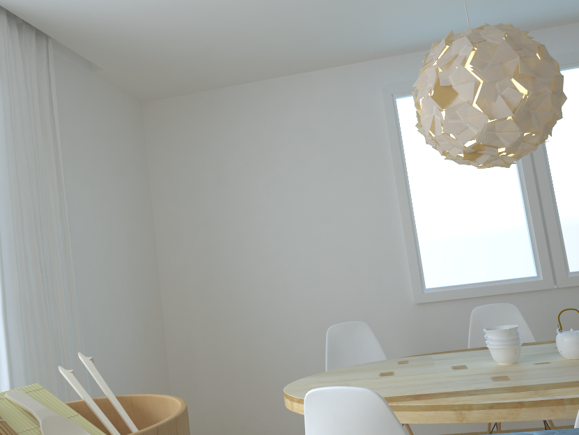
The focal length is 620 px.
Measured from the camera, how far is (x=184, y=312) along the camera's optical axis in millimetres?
4719

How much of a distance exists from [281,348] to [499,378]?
2.24 metres

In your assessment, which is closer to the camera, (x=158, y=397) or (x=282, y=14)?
(x=158, y=397)

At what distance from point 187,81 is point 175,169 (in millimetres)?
717

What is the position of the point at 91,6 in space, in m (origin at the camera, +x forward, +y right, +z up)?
(3.07, -1.01, 1.08)

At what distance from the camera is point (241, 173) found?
15.4 ft

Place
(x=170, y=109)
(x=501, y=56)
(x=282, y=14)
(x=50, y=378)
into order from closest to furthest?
(x=501, y=56) < (x=50, y=378) < (x=282, y=14) < (x=170, y=109)

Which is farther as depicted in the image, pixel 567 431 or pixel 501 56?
pixel 501 56

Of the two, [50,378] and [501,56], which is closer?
[501,56]

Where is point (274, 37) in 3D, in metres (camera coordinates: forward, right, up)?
(3.85, -0.09, 1.14)

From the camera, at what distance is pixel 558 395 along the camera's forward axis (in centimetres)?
218

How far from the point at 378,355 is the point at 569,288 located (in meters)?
1.54

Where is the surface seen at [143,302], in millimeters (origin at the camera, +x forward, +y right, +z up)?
(4420, -1042, -609)

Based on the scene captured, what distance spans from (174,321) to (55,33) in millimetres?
2318

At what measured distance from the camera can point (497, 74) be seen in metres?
2.45

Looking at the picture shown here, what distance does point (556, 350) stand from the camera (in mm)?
2972

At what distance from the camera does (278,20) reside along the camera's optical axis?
3.58m

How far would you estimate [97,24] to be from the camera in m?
3.29

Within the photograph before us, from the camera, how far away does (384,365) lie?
3133mm

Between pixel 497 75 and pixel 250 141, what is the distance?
2.52 m

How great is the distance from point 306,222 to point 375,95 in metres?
1.07

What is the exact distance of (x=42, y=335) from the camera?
2925 mm

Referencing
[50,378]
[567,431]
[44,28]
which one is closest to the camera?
[567,431]
